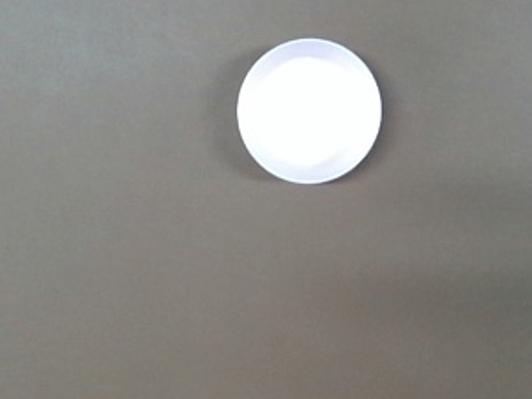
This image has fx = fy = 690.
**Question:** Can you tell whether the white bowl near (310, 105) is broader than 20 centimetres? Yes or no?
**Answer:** No.

